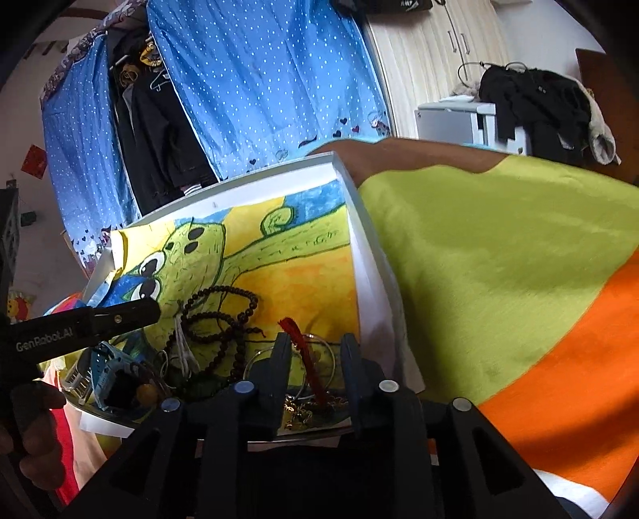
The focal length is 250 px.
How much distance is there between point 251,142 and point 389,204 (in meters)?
0.74

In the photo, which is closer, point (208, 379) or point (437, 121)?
point (208, 379)

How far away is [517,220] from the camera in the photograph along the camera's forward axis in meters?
0.15

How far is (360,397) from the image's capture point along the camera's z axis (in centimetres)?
7.5

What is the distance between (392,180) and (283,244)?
0.413ft

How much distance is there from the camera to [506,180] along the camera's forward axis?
19.5cm

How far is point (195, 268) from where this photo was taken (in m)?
0.23

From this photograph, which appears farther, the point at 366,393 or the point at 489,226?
the point at 489,226

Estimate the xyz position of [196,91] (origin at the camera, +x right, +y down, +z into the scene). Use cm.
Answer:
(-41.7, -65.2, 59.6)

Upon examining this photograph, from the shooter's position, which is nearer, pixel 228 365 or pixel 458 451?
pixel 458 451

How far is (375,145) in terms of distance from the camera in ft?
1.07

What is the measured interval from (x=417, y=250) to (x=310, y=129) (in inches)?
28.00

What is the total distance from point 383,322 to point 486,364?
0.07 m

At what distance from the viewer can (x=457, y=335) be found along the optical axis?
0.12 m

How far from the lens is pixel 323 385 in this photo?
0.14 m

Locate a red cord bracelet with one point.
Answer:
(303,351)

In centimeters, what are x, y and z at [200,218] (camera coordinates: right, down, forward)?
(-14.6, -7.6, 28.2)

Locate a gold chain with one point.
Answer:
(297, 413)

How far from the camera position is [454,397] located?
0.11 meters
